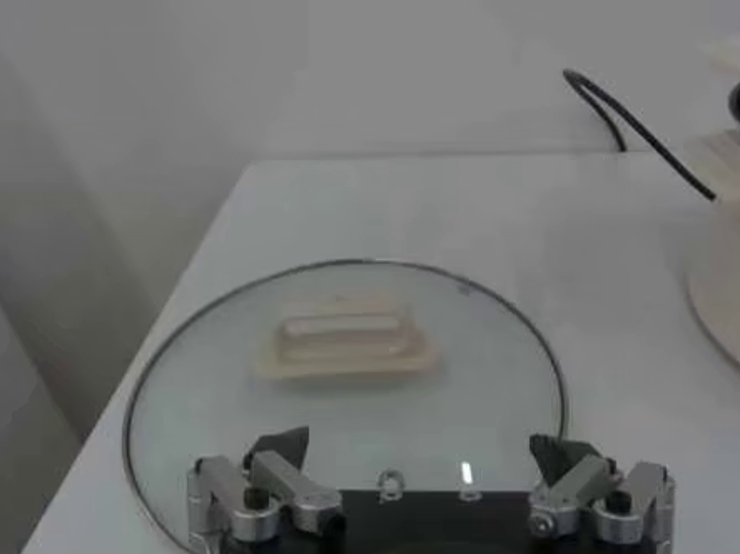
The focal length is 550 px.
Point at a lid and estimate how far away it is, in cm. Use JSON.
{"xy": [376, 352], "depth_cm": 34.2}
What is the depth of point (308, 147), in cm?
66.1
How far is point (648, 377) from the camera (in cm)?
37.0
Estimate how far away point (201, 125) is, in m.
0.643
